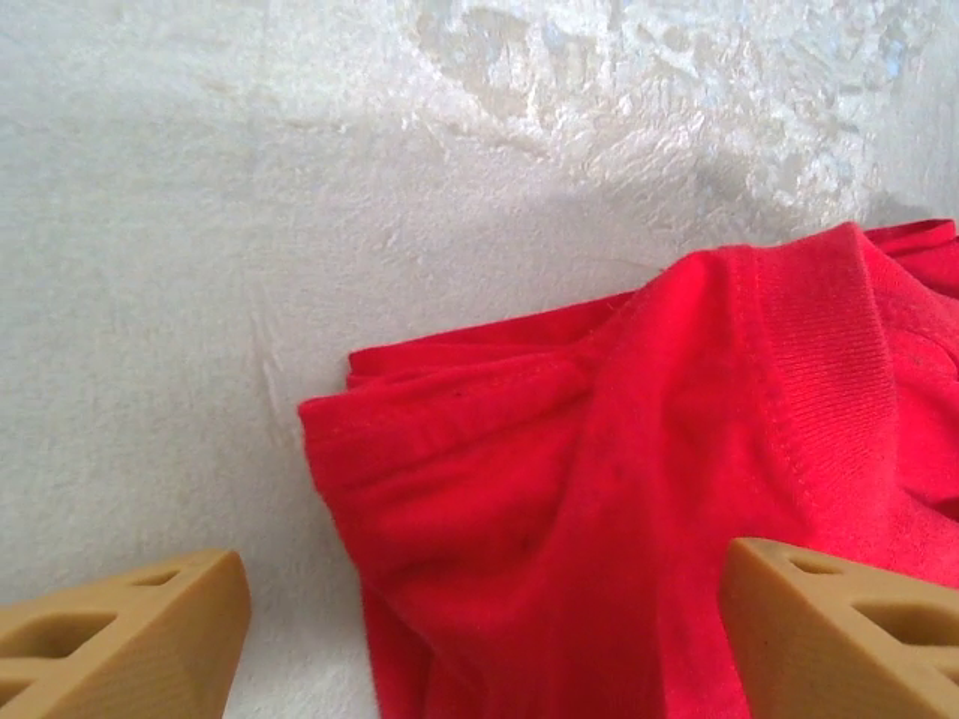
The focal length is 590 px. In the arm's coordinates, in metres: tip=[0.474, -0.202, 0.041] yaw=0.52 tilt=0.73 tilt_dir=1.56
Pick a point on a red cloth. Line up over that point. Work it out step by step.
Red cloth: pixel (541, 480)
Going straight down, the gripper lands at: (473, 566)
Offset right in the image ≈ 0.011 m
Offset up in the image ≈ 0.015 m
Image right, in the arm's axes = (cos(yaw), sin(yaw)) = (cos(0.52), sin(0.52)) = (0.868, 0.497)
Image up, in the arm's axes = (-sin(yaw), cos(yaw)) = (-0.497, 0.868)
Move = offset right × image right + offset up × image up = 0.011 × (0.868, 0.497) + 0.015 × (-0.497, 0.868) = (0.002, 0.018) m
Goal = tip + move = (0.474, -0.202) + (0.002, 0.018) = (0.476, -0.184) m
Length of the move = √(0.002² + 0.018²) = 0.018 m
Lined up before the move (within 0.02 m)? 0.018 < 0.02, so yes
